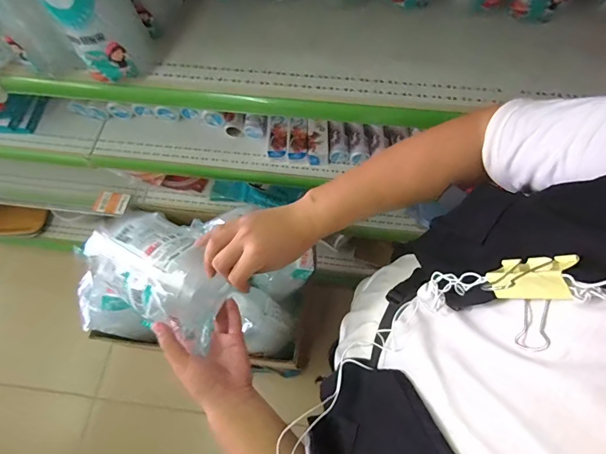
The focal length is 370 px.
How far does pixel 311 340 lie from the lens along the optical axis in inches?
64.74

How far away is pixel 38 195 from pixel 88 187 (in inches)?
7.02

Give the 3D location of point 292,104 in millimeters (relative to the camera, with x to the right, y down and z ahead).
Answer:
(-16, -217, 662)

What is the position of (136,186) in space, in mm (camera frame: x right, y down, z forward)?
(-576, -142, 1342)

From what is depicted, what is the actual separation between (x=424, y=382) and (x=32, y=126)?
1205mm

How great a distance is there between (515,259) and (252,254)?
0.285 meters

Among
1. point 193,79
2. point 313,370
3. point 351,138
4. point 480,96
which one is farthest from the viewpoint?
point 313,370

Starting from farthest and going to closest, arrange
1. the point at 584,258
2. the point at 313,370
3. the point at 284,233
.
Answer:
the point at 313,370 → the point at 284,233 → the point at 584,258

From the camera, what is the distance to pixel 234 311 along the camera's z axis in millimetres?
535

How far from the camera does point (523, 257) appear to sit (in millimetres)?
250

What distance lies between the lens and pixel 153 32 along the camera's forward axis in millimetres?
712

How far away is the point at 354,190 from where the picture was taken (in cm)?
44.5

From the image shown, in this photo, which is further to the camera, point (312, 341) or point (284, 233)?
point (312, 341)

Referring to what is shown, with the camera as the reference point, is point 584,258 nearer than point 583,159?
Yes

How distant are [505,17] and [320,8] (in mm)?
356

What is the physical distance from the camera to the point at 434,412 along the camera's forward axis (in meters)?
0.249

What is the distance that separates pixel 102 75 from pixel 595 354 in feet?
2.525

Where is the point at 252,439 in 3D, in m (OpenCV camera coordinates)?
(-0.057, 0.246, 0.437)

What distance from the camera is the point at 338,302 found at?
168.2 cm

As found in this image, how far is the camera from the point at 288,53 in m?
0.813

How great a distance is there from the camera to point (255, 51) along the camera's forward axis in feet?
2.695

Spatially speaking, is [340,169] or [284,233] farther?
[340,169]

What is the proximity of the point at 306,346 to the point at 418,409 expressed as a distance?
1.428 m
